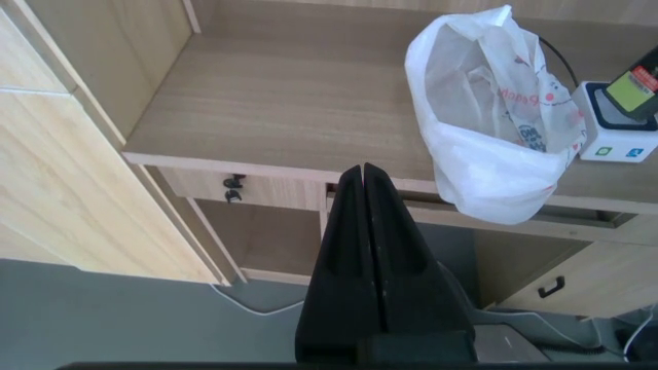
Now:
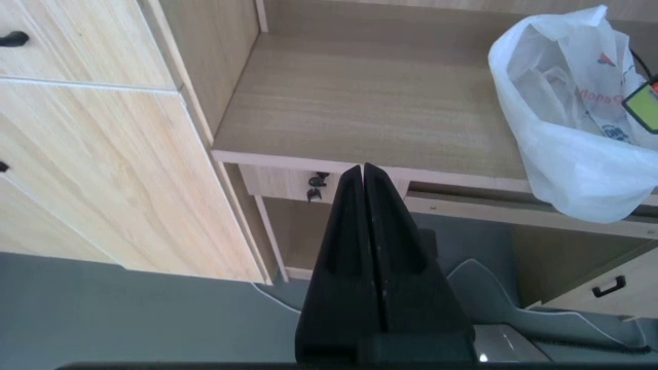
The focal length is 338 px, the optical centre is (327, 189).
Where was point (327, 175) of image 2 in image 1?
[243, 177]
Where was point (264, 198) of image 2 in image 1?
[197, 200]
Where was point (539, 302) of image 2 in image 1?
[494, 303]
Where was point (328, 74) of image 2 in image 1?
[253, 75]
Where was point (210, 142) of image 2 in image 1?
[122, 144]
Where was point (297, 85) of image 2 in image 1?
[220, 87]
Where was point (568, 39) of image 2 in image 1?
[484, 39]
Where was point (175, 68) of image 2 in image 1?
[63, 70]
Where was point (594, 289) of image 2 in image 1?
[540, 289]
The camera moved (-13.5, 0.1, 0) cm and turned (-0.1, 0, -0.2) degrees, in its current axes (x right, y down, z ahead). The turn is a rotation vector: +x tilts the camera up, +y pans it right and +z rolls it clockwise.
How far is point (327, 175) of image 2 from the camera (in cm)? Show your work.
In image 1: (243, 177)
Lens distortion: small
Without the rotation = (243, 177) rotated by (0.1, 0, 0.2) degrees = (243, 176)
Shift in x = 243 - 327 = -84 px
Pixels from centre = 243 - 327 = -84 px
Depth = (focal length * move right - pixels from centre * move ahead) / shift = (338 * (-13.5) - (-84) * 0) / (-84) = (-4563 - 0) / (-84) = -4563 / (-84) = 54.3 cm
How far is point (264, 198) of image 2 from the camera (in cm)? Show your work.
In image 1: (197, 200)
Lens distortion: small
Without the rotation = (197, 200) rotated by (0.1, 0, 0.2) degrees = (197, 199)
Shift in x = 197 - 264 = -67 px
Pixels from centre = 197 - 327 = -130 px
Depth = (focal length * move right - pixels from centre * move ahead) / shift = (338 * (-13.5) - (-130) * 0) / (-67) = (-4563 - 0) / (-67) = -4563 / (-67) = 68.1 cm
